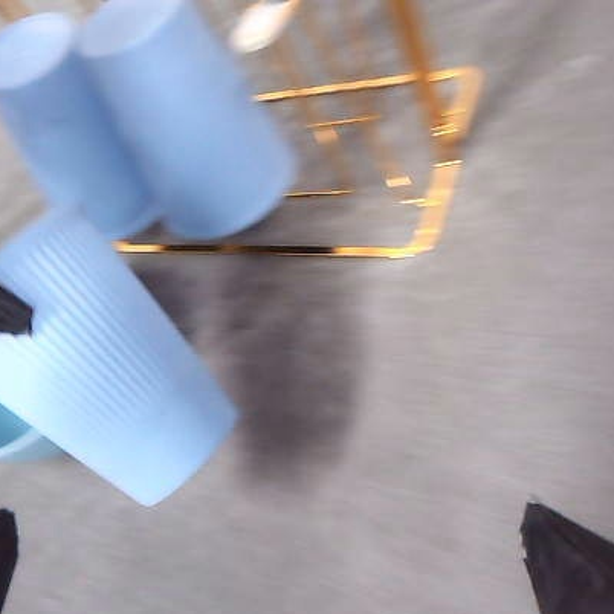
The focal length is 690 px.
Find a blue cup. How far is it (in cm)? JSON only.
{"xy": [208, 145], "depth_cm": 34.2}
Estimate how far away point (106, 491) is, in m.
0.39
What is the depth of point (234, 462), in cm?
36.1
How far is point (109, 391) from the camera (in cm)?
22.9
